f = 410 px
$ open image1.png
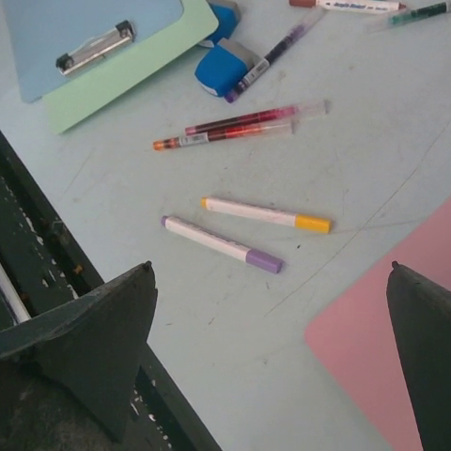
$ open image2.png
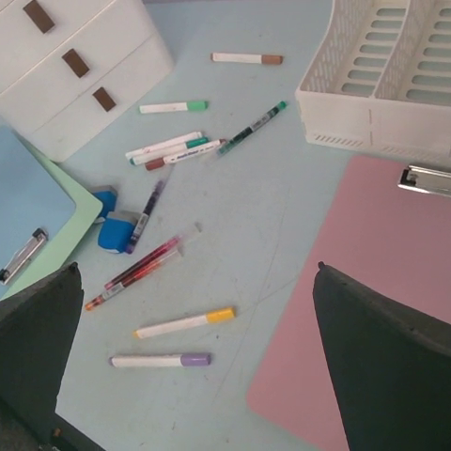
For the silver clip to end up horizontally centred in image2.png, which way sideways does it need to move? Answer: left
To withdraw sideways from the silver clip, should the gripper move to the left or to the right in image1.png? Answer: right
